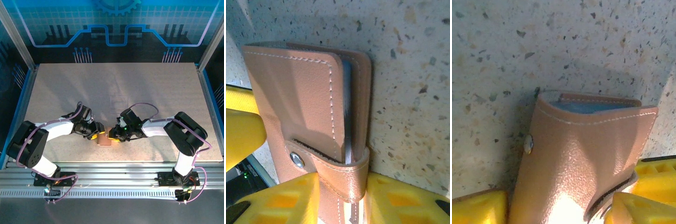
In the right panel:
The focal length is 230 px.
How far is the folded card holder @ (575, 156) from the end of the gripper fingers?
The folded card holder @ (575, 156) is 29 millimeters away.
